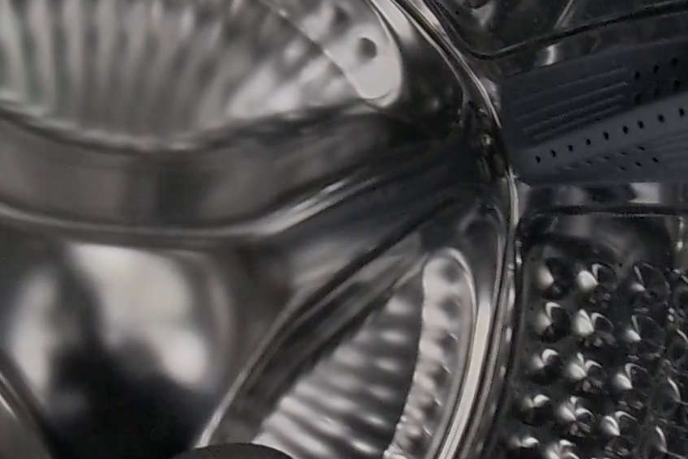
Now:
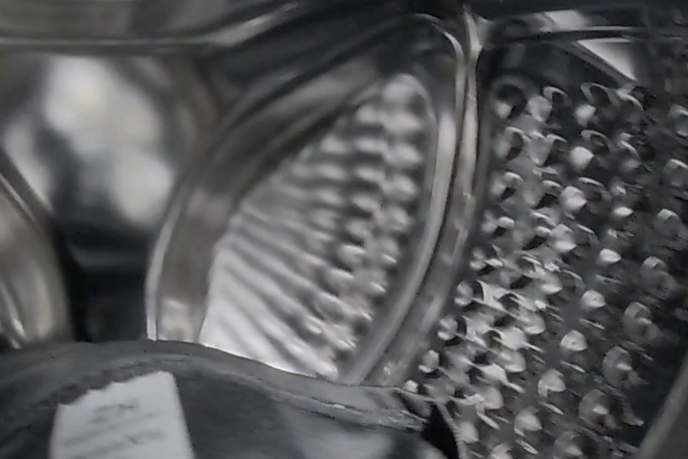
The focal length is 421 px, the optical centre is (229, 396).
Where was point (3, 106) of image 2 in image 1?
[13, 300]
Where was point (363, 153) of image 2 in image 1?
[399, 333]
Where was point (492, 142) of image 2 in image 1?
[530, 315]
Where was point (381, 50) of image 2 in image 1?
[426, 227]
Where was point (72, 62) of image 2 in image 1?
[95, 253]
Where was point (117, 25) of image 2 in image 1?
[148, 206]
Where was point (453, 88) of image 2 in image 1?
[494, 260]
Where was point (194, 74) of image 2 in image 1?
[232, 269]
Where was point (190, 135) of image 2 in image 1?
[223, 341]
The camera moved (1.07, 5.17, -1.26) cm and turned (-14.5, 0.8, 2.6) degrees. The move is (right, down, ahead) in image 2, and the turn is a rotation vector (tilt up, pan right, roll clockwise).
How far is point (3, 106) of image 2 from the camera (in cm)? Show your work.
Match in image 1: (13, 300)
Lens distortion: too large to triangulate
Estimated depth ≈ 13.5 cm
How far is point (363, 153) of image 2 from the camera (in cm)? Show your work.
Match in image 1: (399, 333)
Lens distortion: too large to triangulate
Estimated depth ≈ 23.4 cm
